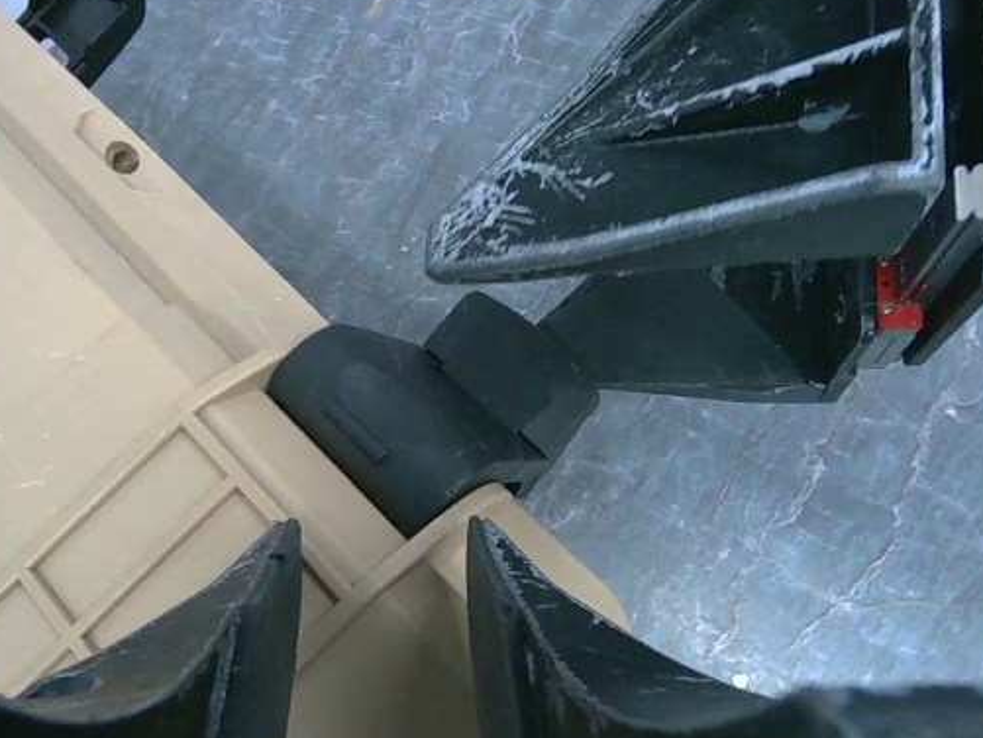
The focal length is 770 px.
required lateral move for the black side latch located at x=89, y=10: left
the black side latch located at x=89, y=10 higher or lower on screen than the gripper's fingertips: higher
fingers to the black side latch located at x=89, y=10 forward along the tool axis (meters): 0.270
